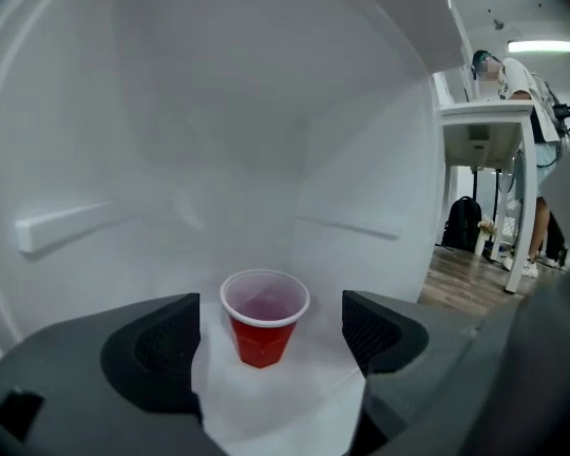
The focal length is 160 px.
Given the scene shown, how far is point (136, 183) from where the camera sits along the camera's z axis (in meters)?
0.121

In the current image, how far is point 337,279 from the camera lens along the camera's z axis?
177mm

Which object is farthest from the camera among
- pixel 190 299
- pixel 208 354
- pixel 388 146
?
pixel 208 354

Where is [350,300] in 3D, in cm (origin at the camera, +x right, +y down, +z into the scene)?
(3.3, 3.7, 7.5)

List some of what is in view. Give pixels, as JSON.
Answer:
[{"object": "small red cup", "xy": [264, 319]}]

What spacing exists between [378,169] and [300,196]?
0.363 ft

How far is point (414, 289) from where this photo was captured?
115 mm

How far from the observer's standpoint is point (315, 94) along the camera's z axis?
15.2 cm

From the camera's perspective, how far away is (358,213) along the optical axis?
0.154 m

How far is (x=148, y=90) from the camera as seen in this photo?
9.6 cm

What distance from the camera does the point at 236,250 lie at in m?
0.198

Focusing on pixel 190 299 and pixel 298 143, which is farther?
pixel 298 143

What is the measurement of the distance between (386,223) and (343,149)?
92 millimetres

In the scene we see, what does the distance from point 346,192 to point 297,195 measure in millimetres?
75

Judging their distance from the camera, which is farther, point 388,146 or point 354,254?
point 354,254

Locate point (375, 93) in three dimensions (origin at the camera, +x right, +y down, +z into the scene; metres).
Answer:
(0.094, -0.133, 0.117)

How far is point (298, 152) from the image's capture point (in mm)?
202

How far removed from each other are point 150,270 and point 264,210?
15.8cm
